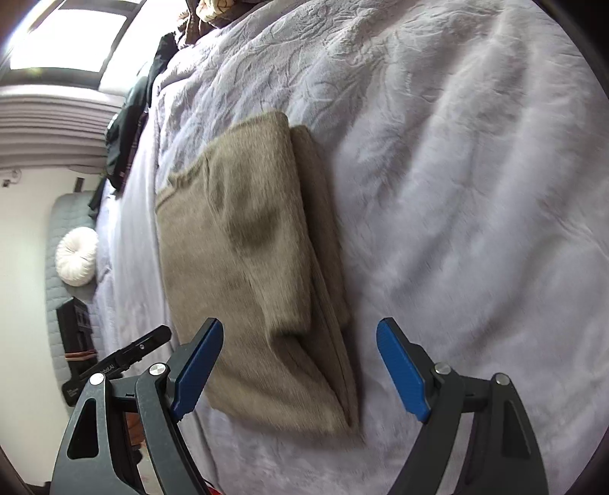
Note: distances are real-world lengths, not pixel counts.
direct distance the spot at pixel column 372, row 212–the spot at pixel column 229, row 224	98 mm
direct distance the spot at pixel column 285, row 291–the spot at pixel column 401, row 315	69 mm
distance from camera to the spot at pixel column 372, row 212	139 mm
the spot at pixel column 449, row 281 depth	106 mm
the spot at pixel column 229, row 224 depth value	162 mm
the spot at pixel column 224, row 360 vs the spot at pixel column 310, row 387 depth delta	46 mm
camera range to the spot at pixel column 285, row 291	131 mm
the spot at pixel column 224, row 360 to the spot at pixel column 449, row 281 straight line	180 mm
